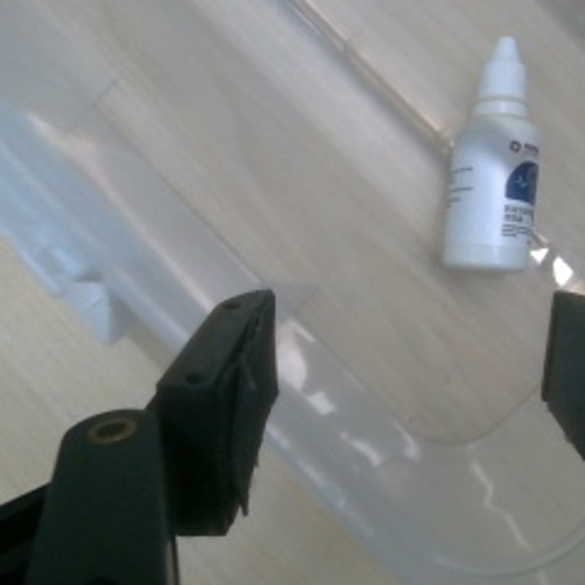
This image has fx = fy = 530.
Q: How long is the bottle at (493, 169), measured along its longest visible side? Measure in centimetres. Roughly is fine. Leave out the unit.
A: 9
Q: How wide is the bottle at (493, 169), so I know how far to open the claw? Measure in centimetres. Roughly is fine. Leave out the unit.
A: 3
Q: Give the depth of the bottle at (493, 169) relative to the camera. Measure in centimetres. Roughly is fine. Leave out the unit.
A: 18
